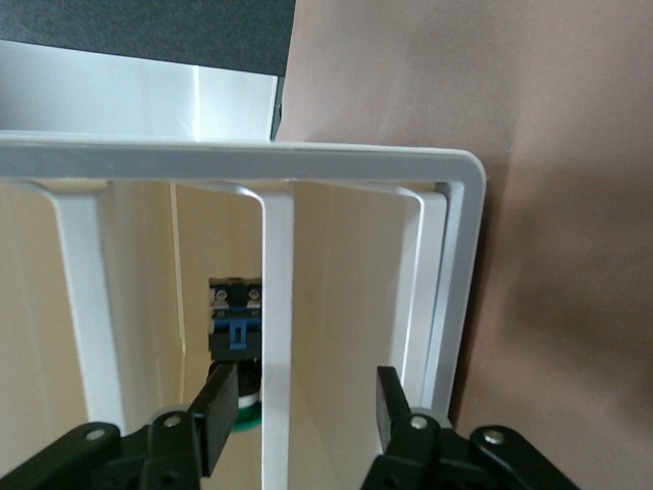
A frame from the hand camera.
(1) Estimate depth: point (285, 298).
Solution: about 149 millimetres
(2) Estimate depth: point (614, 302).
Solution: about 123 millimetres
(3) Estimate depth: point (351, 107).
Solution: about 330 millimetres
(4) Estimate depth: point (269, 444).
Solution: about 164 millimetres
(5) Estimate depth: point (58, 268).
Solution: about 216 millimetres
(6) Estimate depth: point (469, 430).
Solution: about 190 millimetres
